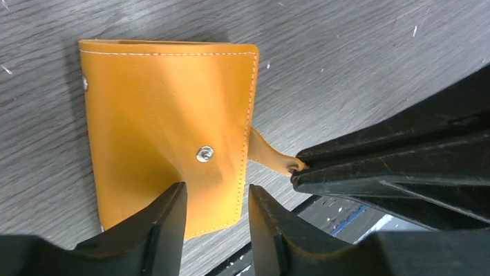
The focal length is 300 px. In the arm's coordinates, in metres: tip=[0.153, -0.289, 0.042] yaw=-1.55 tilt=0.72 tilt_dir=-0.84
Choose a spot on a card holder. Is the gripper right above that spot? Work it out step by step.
Card holder: pixel (163, 111)
Where the gripper would land: (208, 185)
Error right in the image ≈ -0.022 m
Error up in the image ≈ 0.042 m
Image right, in the arm's axes = (cos(yaw), sin(yaw)) = (cos(-1.55), sin(-1.55)) = (0.021, -1.000)
Image up, in the arm's axes = (-sin(yaw), cos(yaw)) = (1.000, 0.021)
Move = error right × image right + error up × image up = -0.022 × (0.021, -1.000) + 0.042 × (1.000, 0.021) = (0.042, 0.023) m
New position = tip + move = (0.153, -0.289) + (0.042, 0.023) = (0.195, -0.266) m
Length of the move = √(0.042² + 0.023²) = 0.048 m
Lined up (within 0.02 m)? 0.048 ≥ 0.02, so no
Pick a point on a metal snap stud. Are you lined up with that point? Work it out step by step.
Metal snap stud: pixel (205, 153)
Where the gripper would land: (208, 185)
Error right in the image ≈ -0.003 m
Error up in the image ≈ 0.018 m
Image right, in the arm's axes = (cos(yaw), sin(yaw)) = (cos(-1.55), sin(-1.55)) = (0.021, -1.000)
Image up, in the arm's axes = (-sin(yaw), cos(yaw)) = (1.000, 0.021)
Move = error right × image right + error up × image up = -0.003 × (0.021, -1.000) + 0.018 × (1.000, 0.021) = (0.018, 0.003) m
New position = tip + move = (0.153, -0.289) + (0.018, 0.003) = (0.171, -0.286) m
Length of the move = √(0.018² + 0.003²) = 0.018 m
Lined up (within 0.02 m)? 0.018 < 0.02, so yes
